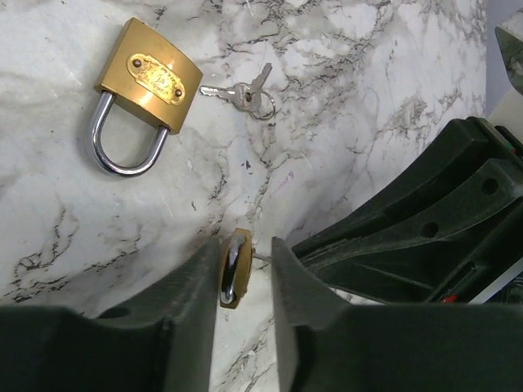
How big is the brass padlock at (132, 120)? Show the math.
True size ≈ 5.8 cm
Edge pixels: (109, 172), (168, 40)
Size in pixels = √((168 − 109)² + (172 − 40)²) = 145 px
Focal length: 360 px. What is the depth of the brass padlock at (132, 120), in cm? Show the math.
Depth = focal length × true size / size in pixels = 360 × 5.8 / 145 = 14.4 cm
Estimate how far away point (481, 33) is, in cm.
55.8
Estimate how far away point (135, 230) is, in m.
0.15
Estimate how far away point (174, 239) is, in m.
0.17
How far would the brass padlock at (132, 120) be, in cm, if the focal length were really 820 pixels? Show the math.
Depth = focal length × true size / size in pixels = 820 × 5.8 / 145 = 32.8 cm
